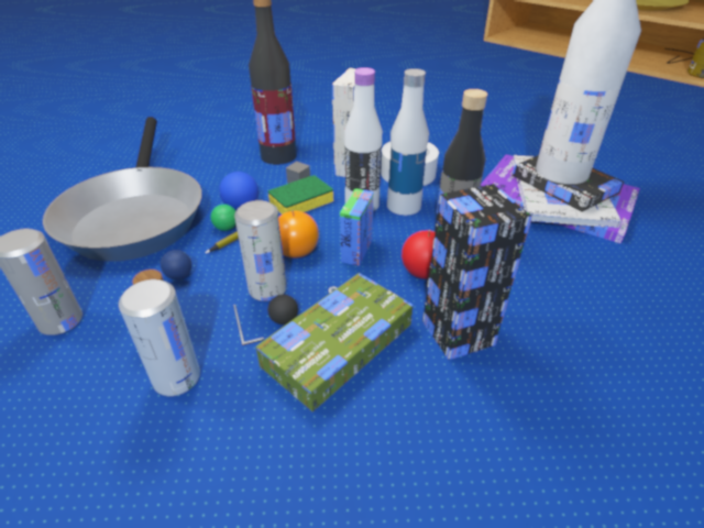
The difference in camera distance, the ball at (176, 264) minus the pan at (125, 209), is -6.5 inches.
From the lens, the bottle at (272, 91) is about 34.4 inches away.
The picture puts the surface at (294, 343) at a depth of 21.6 inches.
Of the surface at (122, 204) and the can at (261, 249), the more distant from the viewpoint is the surface at (122, 204).
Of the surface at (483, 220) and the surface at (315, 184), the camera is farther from the surface at (315, 184).
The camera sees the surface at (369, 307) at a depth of 23.5 inches.
